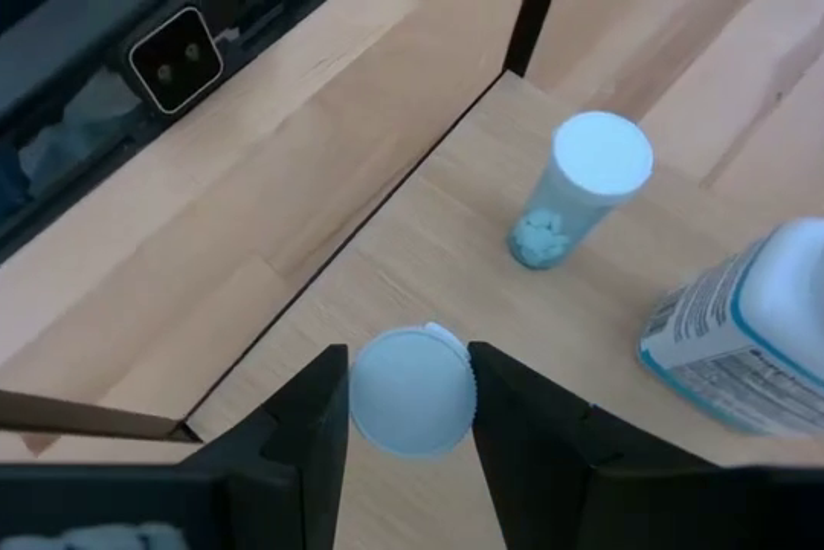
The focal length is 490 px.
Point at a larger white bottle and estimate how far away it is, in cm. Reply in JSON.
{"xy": [762, 332], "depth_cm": 11.9}
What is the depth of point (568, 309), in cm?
18.0
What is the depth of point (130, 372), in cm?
22.5
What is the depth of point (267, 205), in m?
0.25
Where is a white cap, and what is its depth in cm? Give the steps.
Pixel: (408, 391)
Opposite edges: (412, 326), (412, 456)
Span in pixels = 456 − 326 = 130 px
Physical span ≈ 2.5 cm
Distance = focal length × physical span / span in pixels = 490 × 2.5 / 130 = 9.4 cm
